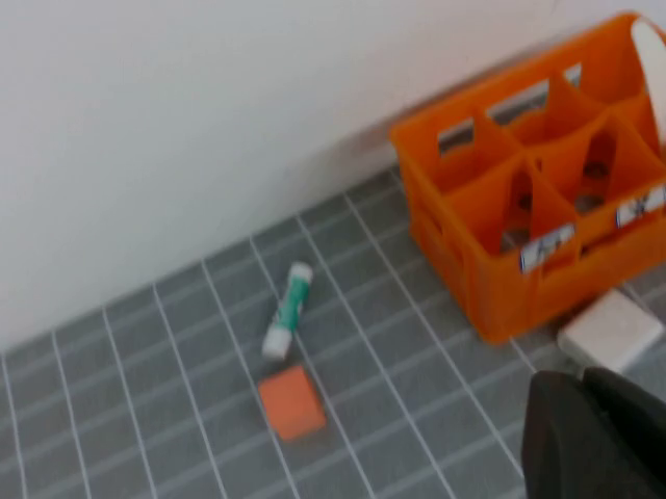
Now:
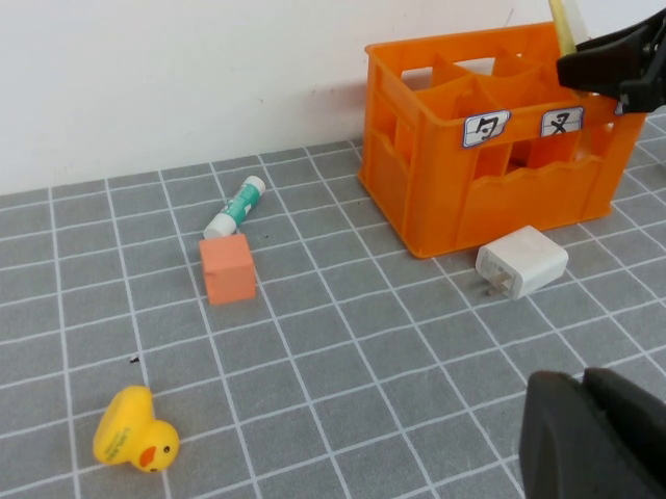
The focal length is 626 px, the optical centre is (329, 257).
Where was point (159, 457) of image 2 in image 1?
out of view
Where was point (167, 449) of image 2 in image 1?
out of view
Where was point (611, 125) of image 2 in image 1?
out of view
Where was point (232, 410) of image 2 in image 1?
out of view
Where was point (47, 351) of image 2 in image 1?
out of view
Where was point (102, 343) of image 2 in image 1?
out of view
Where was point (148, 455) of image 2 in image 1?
out of view
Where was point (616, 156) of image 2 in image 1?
out of view
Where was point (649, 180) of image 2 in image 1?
out of view
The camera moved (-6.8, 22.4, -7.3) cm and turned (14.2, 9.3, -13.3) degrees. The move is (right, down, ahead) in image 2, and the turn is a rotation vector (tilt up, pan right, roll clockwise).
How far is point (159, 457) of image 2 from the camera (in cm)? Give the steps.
Match in image 1: out of view, so can't triangulate
Depth by eye ≈ 36.8 cm
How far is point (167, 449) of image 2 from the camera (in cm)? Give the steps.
Match in image 1: out of view, so can't triangulate
Depth by eye ≈ 37.2 cm
